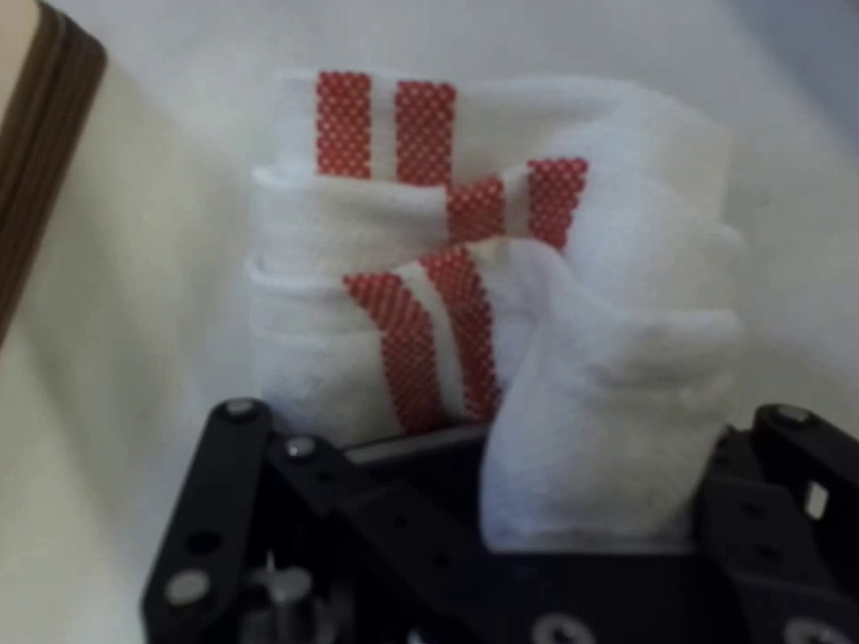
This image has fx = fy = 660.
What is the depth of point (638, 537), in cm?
10.7
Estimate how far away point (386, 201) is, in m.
0.125
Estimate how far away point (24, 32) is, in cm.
12.8
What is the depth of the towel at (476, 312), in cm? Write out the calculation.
Real size ≈ 8.8 cm
Edge pixels: (252, 307), (737, 318)
Size in pixels = √((737 − 252)² + (318 − 307)²) = 485 px
Depth = focal length × real size ÷ size in pixels = 660 × 8.8 ÷ 485 = 12.0 cm
